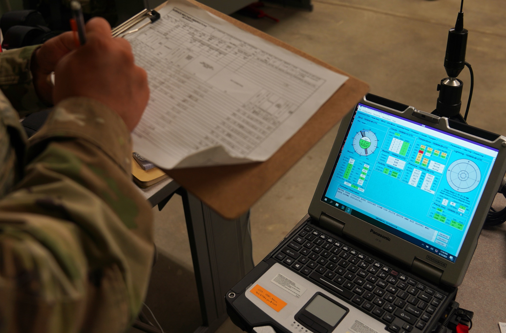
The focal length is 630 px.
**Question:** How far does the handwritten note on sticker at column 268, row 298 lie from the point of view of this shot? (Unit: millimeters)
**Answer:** 979

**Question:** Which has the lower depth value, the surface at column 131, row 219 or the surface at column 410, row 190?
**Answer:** surface at column 131, row 219

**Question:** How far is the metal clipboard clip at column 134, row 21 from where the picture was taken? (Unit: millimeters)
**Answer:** 933

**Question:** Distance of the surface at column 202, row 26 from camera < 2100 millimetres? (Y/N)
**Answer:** Y

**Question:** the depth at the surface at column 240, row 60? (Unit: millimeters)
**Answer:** 862

